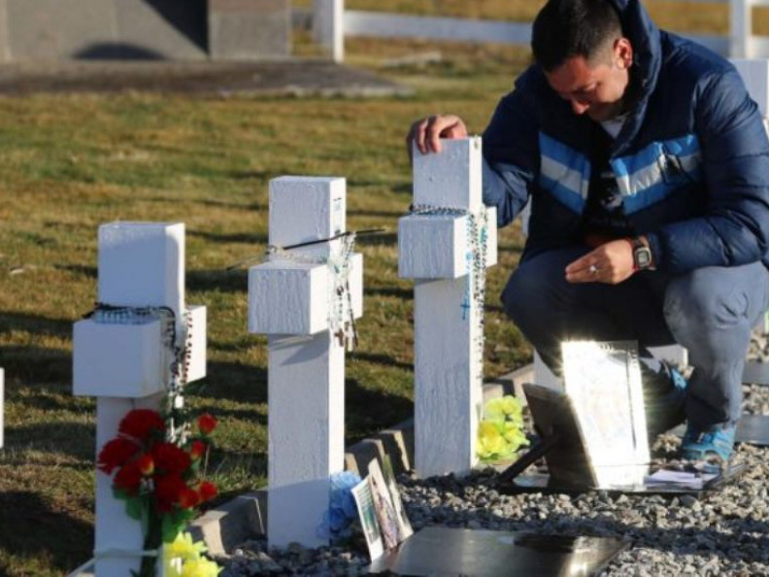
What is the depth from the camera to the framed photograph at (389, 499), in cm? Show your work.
Opposite edges: (374, 458), (399, 545)
True size parallel to the image plane ≈ 20.5 cm
Apparent size = √((399 - 374)² + (545 - 458)²) = 91 px
Focal length ≈ 3070 px
Depth = focal length × true size / apparent size = 3070 × 20.5 / 91 = 691.6 cm
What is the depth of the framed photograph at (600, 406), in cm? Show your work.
Opposite edges: (598, 341), (615, 490)
True size parallel to the image plane ≈ 38.6 cm
Apparent size = √((615 - 598)² + (490 - 341)²) = 150 px
Depth = focal length × true size / apparent size = 3070 × 38.6 / 150 = 790.0 cm
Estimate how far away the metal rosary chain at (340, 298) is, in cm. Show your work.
Opposite edges: (346, 231), (346, 352)
True size parallel to the image plane ≈ 27.0 cm
Apparent size = 352 - 231 = 121 px
Depth = focal length × true size / apparent size = 3070 × 27.0 / 121 = 685.0 cm
